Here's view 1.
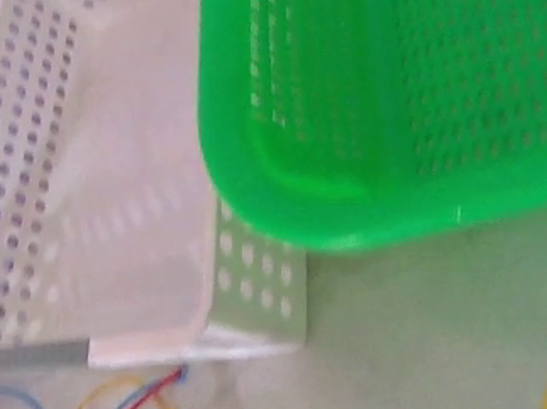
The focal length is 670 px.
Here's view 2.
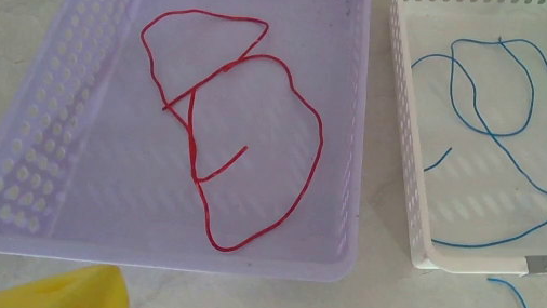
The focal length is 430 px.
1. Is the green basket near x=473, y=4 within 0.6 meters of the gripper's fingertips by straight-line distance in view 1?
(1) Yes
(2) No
(1) Yes
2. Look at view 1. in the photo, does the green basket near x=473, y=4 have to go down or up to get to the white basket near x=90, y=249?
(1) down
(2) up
(1) down
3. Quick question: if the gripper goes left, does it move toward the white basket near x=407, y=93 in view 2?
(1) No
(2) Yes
(1) No
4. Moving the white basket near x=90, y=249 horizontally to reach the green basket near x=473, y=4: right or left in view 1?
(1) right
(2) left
(1) right
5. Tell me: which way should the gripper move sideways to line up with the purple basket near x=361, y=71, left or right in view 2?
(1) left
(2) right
(2) right
